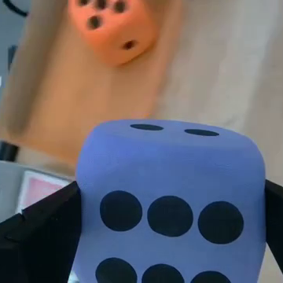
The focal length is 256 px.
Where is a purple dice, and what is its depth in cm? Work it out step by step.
Location: (167, 197)
Edges: (82, 201), (263, 201)
Apparent span = 263 - 82 = 181 px
Physical span ≈ 6.5 cm
Depth = focal length · physical span / apparent span = 256 · 6.5 / 181 = 9.2 cm
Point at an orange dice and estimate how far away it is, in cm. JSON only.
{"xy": [111, 27], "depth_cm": 27.9}
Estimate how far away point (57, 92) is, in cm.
37.5
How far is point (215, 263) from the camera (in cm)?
9.0
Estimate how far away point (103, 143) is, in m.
0.094
